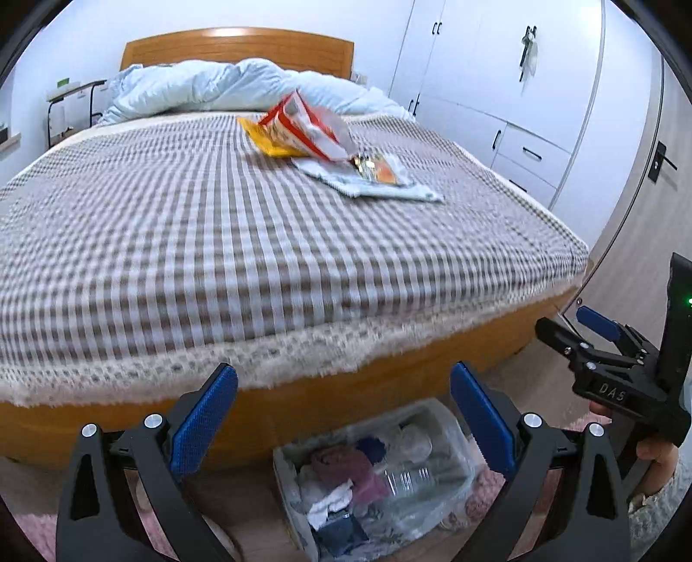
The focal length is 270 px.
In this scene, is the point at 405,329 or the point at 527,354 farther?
the point at 527,354

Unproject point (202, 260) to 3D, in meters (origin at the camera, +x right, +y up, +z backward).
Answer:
(-0.085, 0.018, -0.145)

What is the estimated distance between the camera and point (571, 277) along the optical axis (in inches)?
14.72

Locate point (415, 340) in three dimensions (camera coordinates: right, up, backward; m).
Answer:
(0.060, -0.040, -0.208)

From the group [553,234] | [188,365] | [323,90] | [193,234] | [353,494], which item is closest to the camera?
[188,365]

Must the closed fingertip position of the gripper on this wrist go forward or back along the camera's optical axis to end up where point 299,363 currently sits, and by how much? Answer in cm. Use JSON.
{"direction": "forward", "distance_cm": 3.4}

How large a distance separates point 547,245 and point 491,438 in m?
0.418

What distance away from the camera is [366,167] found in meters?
0.362

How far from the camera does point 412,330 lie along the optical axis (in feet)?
0.664

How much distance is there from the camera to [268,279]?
152 millimetres

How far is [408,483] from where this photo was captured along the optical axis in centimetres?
34.2

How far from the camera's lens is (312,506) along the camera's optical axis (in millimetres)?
286

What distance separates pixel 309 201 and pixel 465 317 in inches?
7.05

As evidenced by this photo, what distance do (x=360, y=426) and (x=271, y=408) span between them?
18.6 centimetres

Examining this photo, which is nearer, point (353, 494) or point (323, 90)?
point (353, 494)

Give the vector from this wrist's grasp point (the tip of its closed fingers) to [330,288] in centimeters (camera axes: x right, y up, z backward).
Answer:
(-0.7, 3.6, -3.6)

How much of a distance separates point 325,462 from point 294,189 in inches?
14.47

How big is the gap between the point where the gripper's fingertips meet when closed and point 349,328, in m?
0.045

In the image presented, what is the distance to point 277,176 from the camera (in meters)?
0.266

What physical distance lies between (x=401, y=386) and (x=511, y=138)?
1.447m

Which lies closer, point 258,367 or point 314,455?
point 258,367

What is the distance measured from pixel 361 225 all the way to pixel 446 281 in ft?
0.276

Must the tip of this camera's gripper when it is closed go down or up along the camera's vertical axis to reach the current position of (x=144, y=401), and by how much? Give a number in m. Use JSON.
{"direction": "down", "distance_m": 0.038}

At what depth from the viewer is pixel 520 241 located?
1.031ft

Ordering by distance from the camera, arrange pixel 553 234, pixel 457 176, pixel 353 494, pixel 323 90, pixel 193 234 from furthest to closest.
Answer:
pixel 323 90 > pixel 457 176 > pixel 553 234 > pixel 353 494 > pixel 193 234

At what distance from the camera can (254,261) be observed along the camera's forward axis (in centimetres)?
15.4

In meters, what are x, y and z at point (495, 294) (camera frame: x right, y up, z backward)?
(0.159, -0.004, -0.244)
